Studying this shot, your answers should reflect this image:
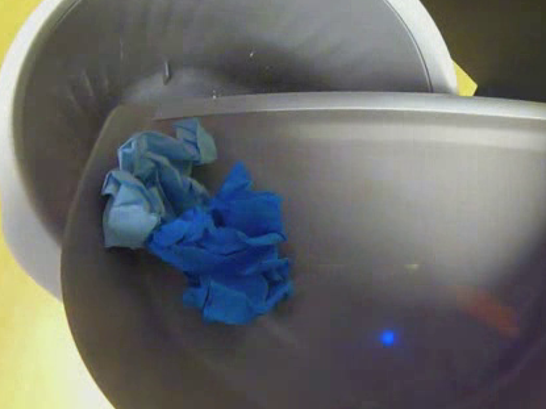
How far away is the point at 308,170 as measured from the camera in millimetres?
164

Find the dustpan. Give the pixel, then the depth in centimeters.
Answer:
(424,305), 14.4 centimeters

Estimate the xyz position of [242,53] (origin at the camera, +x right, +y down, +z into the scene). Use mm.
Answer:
(-21, -98, 227)

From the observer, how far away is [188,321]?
15.3 centimetres

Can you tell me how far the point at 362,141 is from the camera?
0.160 m

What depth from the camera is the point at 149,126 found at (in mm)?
177

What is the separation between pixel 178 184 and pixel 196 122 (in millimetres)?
32

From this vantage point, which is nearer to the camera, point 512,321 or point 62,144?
point 512,321

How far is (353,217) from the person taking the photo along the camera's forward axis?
0.158m

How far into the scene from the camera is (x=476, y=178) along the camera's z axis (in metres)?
0.149

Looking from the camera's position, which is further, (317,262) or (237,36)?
(237,36)

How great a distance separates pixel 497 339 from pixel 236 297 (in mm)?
99

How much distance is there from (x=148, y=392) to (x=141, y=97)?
17.9cm

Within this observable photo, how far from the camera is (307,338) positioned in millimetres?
148

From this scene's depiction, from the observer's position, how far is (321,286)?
0.156 m

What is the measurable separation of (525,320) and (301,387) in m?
0.089

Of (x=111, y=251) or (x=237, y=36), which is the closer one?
(x=111, y=251)

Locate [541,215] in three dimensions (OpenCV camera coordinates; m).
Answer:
(0.103, 0.002, 0.140)

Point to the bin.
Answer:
(216,16)
